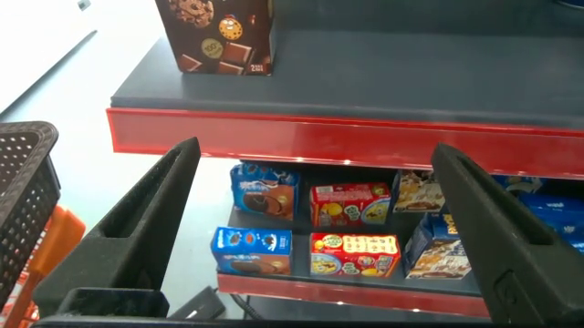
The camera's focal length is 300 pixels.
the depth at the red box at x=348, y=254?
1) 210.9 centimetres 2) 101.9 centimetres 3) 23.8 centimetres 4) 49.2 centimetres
4
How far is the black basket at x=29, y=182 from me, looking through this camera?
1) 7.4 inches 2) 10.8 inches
2
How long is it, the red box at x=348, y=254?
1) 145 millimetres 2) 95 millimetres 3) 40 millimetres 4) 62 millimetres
1
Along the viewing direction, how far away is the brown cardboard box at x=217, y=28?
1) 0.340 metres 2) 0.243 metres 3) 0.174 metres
2
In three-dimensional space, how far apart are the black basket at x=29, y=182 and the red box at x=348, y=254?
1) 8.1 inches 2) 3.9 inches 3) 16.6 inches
3
